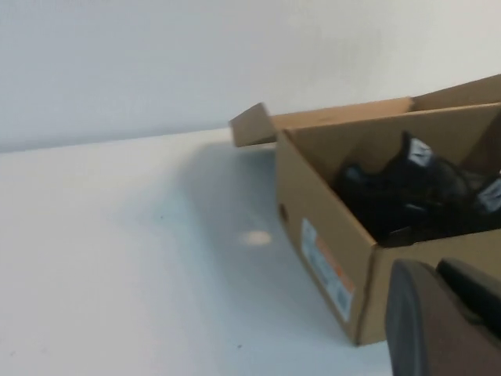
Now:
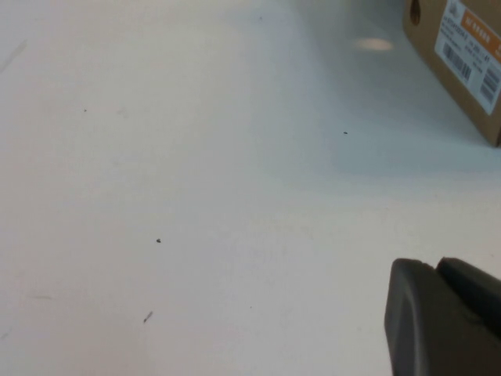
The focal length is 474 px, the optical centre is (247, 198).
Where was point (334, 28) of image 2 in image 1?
[223, 223]
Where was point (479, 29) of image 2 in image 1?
[328, 253]
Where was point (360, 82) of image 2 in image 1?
[248, 286]
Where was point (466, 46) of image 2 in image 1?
[322, 262]
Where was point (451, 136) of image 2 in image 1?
[321, 339]
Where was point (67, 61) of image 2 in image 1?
out of view
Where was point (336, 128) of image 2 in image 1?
[231, 346]
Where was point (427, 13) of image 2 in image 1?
[292, 219]
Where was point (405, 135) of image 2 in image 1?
[286, 345]
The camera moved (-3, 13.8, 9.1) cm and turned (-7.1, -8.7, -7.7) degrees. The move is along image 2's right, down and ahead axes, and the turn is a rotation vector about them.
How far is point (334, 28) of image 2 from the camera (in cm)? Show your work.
Same point in image 1: (223, 223)
Lens distortion: small
With the camera's turn undone = (223, 223) rotated by (7.1, 8.7, 7.7) degrees = (296, 166)
Disparity in y = 166 - 28 = 138 px
Pixels from centre = 166 - 198 = -32 px
Depth = (focal length · move down - pixels from centre · move ahead) / disparity = (474 · 13.8 - (-32) · 9.1) / 138 = (6541.2 - (-291.2)) / 138 = 6832.4 / 138 = 49.5 cm
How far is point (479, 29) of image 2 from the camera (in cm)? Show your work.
Same point in image 1: (328, 253)
Lens distortion: small
With the camera's turn undone = (328, 253) rotated by (7.1, 8.7, 7.7) degrees = (399, 211)
Disparity in y = 211 - 29 = 182 px
Pixels from centre = 211 - 198 = 13 px
Depth = (focal length · move down - pixels from centre · move ahead) / disparity = (474 · 13.8 - 13 · 9.1) / 182 = (6541.2 - 118.3) / 182 = 6422.9 / 182 = 35.3 cm
